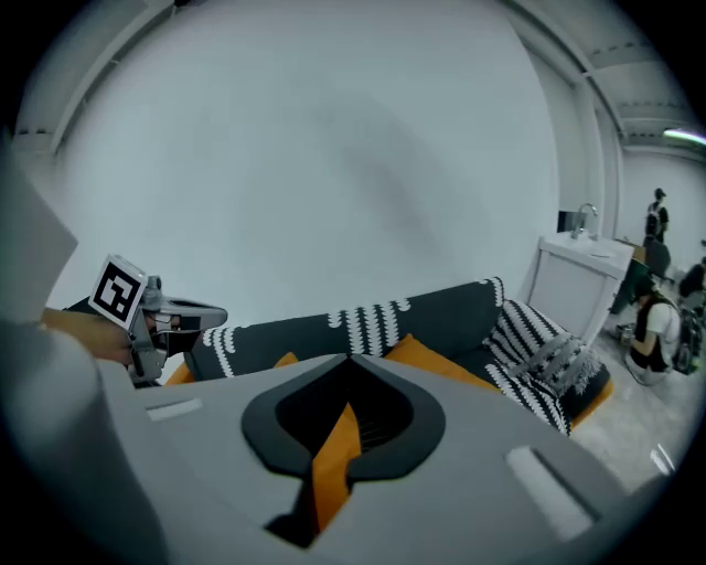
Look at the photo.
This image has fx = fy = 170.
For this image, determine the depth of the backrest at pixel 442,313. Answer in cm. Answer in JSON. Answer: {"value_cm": 61.6}
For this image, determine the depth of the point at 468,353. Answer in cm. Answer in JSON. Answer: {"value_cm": 63.3}
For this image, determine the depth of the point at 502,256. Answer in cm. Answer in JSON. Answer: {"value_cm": 64.4}
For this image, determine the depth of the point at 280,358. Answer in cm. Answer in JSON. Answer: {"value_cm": 58.4}
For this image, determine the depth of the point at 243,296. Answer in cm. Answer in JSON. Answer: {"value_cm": 58.1}
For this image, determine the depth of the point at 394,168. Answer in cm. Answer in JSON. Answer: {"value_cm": 48.7}
